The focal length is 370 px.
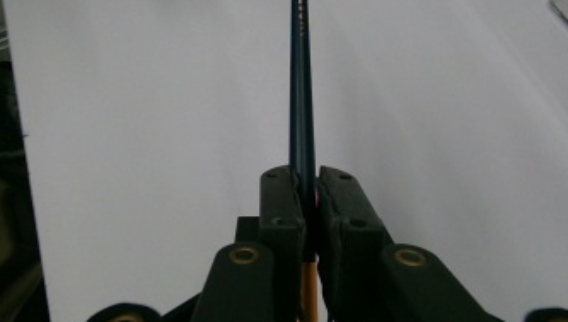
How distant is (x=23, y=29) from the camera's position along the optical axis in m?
0.244

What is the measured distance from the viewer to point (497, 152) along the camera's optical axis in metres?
0.189

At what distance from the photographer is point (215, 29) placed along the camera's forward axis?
232mm

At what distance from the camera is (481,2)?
22.5 centimetres

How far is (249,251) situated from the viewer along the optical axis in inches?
2.76

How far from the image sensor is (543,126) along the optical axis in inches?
7.57

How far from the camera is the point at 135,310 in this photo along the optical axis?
57mm

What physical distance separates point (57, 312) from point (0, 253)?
153 mm

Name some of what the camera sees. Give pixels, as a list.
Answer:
- stick [299, 67]

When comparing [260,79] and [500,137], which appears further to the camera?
[260,79]

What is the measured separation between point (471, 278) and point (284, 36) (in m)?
0.164

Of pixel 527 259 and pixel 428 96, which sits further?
pixel 428 96

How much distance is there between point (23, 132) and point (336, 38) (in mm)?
196

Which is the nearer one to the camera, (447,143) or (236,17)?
(447,143)

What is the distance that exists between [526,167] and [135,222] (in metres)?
0.197

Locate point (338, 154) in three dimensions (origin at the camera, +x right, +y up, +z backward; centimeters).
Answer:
(2.8, 0.3, -19.4)

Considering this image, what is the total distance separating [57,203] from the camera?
0.196 m

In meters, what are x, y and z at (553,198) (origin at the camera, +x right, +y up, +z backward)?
(0.126, -0.018, -0.178)
